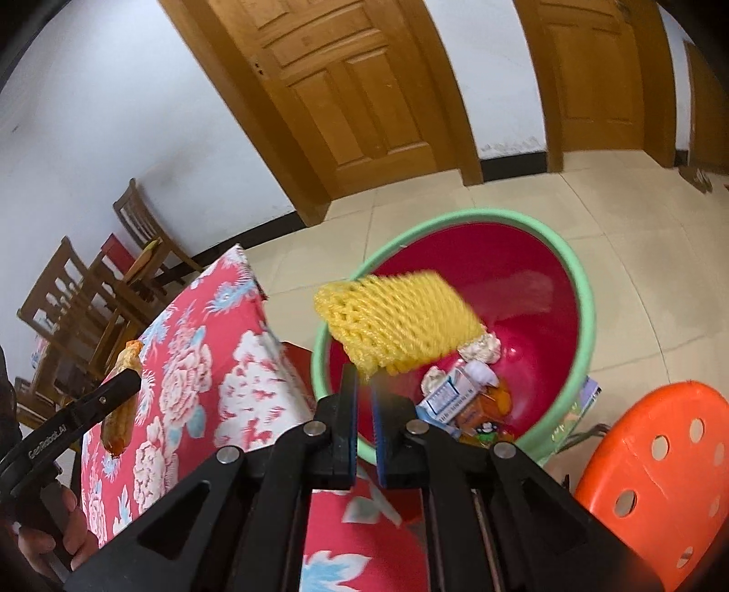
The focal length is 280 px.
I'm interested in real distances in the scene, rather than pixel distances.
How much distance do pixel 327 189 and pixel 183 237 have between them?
112.0 centimetres

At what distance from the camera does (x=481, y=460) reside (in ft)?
0.214

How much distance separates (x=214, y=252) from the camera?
5.935 feet

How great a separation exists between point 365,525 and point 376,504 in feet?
0.094

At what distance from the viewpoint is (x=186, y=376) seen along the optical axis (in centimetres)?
28.2

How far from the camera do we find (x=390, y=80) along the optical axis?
3.328 feet

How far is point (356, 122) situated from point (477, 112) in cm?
61.5

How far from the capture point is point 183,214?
60.57 inches

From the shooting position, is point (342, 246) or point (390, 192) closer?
point (342, 246)

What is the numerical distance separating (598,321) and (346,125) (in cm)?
139.0

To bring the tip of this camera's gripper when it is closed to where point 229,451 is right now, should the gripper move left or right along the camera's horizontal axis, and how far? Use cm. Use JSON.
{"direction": "left", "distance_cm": 3.7}

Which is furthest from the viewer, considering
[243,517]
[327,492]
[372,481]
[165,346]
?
[165,346]

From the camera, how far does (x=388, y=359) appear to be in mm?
129

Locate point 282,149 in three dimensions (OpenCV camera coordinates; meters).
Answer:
(-0.405, -0.780, 1.243)

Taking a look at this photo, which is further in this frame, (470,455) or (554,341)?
(554,341)

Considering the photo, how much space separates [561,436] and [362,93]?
147.5cm

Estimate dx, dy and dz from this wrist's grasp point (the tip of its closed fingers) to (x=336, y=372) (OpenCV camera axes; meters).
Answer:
(-0.025, 0.031, 0.134)

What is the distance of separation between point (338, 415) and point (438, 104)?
145.1 centimetres

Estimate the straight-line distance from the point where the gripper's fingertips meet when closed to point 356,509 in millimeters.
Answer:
94

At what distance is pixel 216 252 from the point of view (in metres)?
1.807

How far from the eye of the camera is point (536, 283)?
0.247 meters

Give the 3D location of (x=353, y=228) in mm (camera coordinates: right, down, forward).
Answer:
(-42, -363, 1358)

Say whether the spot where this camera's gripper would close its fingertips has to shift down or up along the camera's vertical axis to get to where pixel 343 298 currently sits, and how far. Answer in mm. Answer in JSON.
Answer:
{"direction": "up", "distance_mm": 39}

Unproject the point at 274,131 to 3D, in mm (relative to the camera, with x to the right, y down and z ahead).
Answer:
(-443, -864, 1184)

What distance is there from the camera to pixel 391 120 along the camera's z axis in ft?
3.906

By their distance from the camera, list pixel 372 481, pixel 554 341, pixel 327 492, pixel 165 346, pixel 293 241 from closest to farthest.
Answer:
pixel 327 492, pixel 372 481, pixel 554 341, pixel 165 346, pixel 293 241

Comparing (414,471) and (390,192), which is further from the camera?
(390,192)
